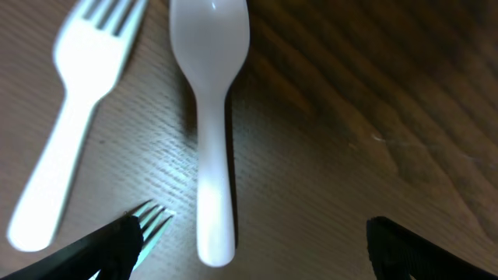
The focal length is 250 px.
Operator question: how far should I jog the arm left/right and up/down to center on the white spoon located at <210, 22>? A rough figure will do.
0.02 meters left / 0.07 meters up

Which direction along each gripper axis, and how far, to get the fingertips on the fork located at <97, 32>? A rough figure will do.
0.07 meters left / 0.07 meters up / 0.05 meters forward

What is the depth value of the white spoon located at <210, 22>? A rough figure will do.
0.11 meters

